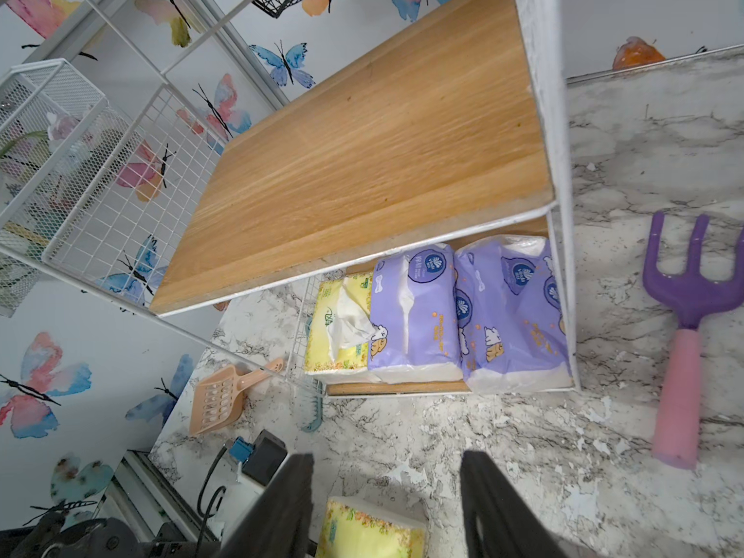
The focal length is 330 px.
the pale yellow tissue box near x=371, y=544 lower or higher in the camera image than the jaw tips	Lower
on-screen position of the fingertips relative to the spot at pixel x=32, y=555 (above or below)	Above
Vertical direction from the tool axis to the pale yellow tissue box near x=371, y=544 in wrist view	Down
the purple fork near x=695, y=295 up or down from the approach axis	Down
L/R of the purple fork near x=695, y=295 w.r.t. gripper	Right
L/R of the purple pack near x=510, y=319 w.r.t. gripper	Right
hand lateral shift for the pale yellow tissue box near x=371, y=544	Left 8 mm
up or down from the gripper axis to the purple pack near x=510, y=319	Down
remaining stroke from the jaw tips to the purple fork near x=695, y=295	194 mm
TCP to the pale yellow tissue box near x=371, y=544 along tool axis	101 mm
